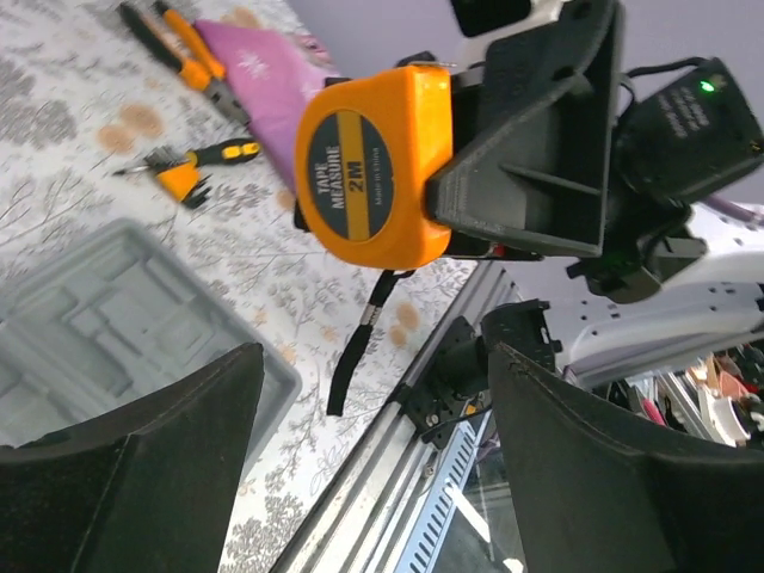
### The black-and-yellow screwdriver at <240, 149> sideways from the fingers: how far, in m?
The side-to-side move that centers the gripper on the black-and-yellow screwdriver at <240, 149> is 0.143 m left.

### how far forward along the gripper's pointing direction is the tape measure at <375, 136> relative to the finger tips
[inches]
For the fingertips to be even with the tape measure at <375, 136>, the arm must advance 1.5 in.

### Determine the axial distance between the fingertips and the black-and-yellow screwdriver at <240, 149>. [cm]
Only counting the approach direction, the black-and-yellow screwdriver at <240, 149> is forward of the fingertip plane by 33.5 cm.

